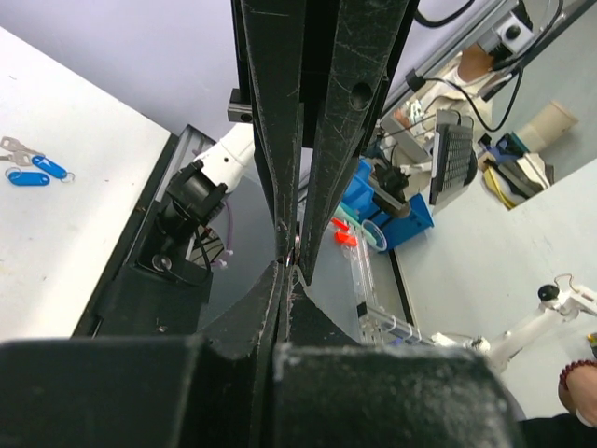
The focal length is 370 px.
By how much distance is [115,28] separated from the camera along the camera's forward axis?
67.1cm

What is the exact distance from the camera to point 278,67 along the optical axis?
0.422ft

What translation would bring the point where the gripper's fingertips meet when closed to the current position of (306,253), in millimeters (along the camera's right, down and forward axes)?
(9, -7, 1)

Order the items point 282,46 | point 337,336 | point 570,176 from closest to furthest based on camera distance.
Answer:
point 337,336, point 282,46, point 570,176

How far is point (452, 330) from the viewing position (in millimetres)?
2264

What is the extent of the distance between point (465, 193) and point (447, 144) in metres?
2.20

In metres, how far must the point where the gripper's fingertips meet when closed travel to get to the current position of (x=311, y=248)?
0.01

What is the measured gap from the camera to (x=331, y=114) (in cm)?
13.6

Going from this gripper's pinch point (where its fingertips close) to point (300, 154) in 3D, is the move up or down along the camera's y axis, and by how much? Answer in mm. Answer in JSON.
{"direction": "up", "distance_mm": 46}

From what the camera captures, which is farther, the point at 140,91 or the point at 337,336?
the point at 140,91

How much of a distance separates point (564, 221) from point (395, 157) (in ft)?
4.16

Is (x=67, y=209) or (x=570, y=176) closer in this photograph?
(x=67, y=209)

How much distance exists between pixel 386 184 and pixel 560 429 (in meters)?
0.93

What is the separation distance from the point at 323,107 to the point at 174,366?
121mm

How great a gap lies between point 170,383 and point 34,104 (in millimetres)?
714

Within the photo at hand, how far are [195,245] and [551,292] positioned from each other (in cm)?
69.7

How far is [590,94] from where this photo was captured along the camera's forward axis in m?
2.44

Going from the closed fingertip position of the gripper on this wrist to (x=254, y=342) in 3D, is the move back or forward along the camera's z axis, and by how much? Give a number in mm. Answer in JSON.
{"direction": "back", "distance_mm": 77}

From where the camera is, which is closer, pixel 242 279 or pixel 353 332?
pixel 242 279

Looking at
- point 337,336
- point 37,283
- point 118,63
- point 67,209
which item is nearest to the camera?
point 337,336

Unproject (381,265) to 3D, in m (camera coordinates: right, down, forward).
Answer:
(0.634, 0.280, 2.752)

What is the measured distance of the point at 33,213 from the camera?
47.9cm

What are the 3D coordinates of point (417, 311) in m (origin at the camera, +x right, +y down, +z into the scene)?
(0.838, 0.575, 2.534)

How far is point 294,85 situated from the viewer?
0.431 ft

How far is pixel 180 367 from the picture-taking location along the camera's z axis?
0.03 metres

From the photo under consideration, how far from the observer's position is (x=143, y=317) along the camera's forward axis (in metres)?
0.50

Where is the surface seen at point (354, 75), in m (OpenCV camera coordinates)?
(0.020, -0.054, 0.129)
